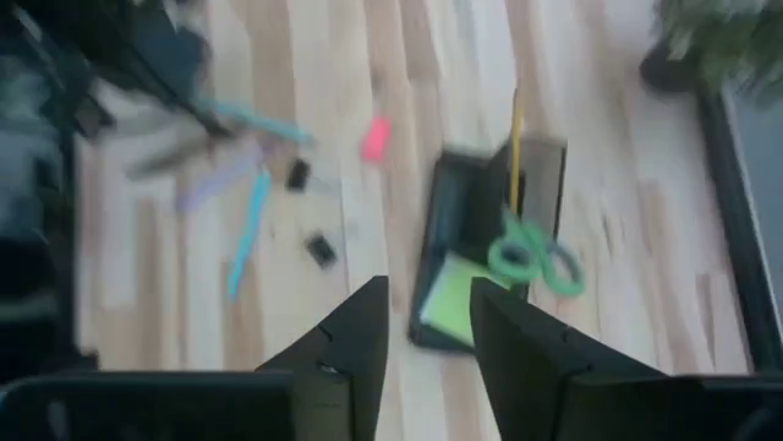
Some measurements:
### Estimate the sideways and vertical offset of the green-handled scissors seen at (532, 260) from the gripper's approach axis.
9.6 centimetres right; 7.8 centimetres down

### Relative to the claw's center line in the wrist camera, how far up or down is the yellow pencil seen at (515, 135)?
0.4 centimetres up

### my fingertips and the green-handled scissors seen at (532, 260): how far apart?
21.7 centimetres

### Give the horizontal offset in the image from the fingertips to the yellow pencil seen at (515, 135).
10.0 centimetres right

